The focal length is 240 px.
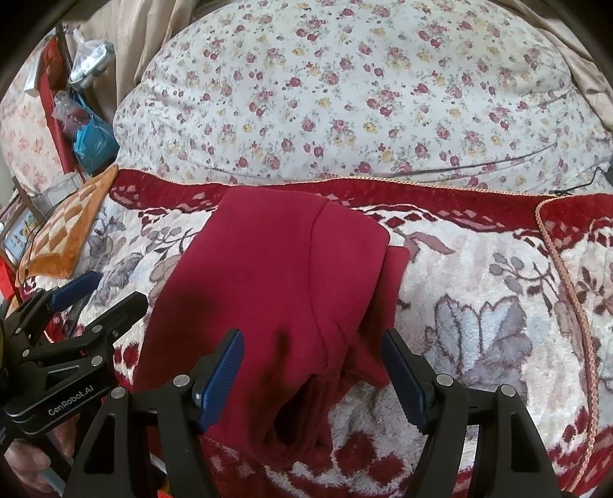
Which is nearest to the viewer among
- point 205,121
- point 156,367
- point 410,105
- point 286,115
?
point 156,367

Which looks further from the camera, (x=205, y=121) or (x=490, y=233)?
(x=205, y=121)

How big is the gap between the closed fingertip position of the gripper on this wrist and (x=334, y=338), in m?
0.021

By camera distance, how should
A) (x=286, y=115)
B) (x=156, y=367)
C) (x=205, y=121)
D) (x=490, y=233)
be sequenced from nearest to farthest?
(x=156, y=367)
(x=490, y=233)
(x=286, y=115)
(x=205, y=121)

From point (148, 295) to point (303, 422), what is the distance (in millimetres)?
263

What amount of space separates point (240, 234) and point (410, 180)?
333mm

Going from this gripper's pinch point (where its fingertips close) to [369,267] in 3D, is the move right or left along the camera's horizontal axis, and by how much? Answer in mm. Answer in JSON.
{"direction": "right", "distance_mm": 46}

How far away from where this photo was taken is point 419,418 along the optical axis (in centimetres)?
6.1

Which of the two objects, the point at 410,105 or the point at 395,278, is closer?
the point at 395,278

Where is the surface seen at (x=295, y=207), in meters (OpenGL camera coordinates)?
(-0.012, 0.063, -0.225)

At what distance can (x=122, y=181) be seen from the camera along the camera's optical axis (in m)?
0.464

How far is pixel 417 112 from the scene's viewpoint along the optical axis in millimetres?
332

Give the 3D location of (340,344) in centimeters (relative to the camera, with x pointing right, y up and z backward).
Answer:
(2.0, -4.6, -14.3)

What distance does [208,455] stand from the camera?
142mm

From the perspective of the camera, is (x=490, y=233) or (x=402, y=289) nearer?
(x=402, y=289)

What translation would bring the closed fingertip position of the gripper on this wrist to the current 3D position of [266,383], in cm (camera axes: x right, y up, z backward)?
(-2.7, -3.2, -0.3)

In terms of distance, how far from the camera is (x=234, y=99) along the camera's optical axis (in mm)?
422

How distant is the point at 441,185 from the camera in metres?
0.371

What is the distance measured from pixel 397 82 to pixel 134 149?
0.800 metres

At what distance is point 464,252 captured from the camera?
24.9cm

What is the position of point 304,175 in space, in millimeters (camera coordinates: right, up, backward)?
(-8, 193, -446)

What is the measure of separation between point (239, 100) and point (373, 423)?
61.4cm

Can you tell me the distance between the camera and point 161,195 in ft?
1.650

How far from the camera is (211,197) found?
45.9 centimetres

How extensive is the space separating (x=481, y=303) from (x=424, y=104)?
377 mm

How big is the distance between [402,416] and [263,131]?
1.684 feet

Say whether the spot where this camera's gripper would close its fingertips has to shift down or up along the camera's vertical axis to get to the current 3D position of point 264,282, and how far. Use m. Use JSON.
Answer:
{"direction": "up", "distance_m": 0.028}
